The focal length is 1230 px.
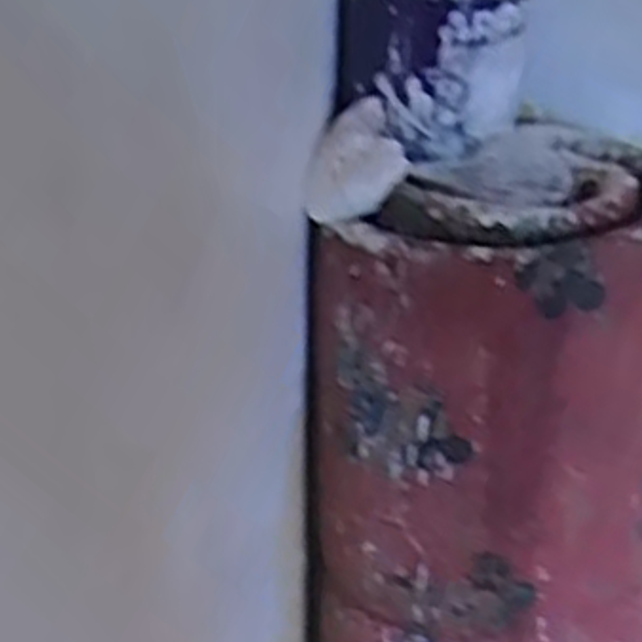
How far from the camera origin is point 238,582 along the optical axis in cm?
197.8

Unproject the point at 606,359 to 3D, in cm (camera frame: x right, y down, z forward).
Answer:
(27.2, 3.7, 116.6)

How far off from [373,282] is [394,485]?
216mm

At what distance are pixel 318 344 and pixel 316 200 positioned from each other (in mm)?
171

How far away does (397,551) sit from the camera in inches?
49.61

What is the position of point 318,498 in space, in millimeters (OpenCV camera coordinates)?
(-3, 191, 1316)

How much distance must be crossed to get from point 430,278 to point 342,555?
369 millimetres

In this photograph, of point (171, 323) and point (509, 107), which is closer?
point (509, 107)

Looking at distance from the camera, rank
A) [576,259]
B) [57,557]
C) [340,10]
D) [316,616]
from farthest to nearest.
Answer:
[57,557], [316,616], [340,10], [576,259]

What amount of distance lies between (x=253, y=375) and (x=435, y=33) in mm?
634

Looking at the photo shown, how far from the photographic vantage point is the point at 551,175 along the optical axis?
117.1cm

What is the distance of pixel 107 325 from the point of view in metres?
1.70

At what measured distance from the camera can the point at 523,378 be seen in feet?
3.74

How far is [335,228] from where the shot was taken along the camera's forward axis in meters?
1.17

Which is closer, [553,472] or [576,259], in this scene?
[576,259]

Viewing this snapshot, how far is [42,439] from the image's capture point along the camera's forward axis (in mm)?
1924

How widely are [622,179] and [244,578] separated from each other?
1.04m

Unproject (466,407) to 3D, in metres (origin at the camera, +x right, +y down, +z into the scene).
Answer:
(0.136, 0.081, 1.146)

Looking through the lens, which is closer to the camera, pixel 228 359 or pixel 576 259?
pixel 576 259

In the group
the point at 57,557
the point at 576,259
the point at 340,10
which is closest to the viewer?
the point at 576,259

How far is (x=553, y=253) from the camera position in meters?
1.06

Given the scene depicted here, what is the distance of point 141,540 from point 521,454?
97.1 centimetres

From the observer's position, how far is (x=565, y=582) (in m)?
1.28
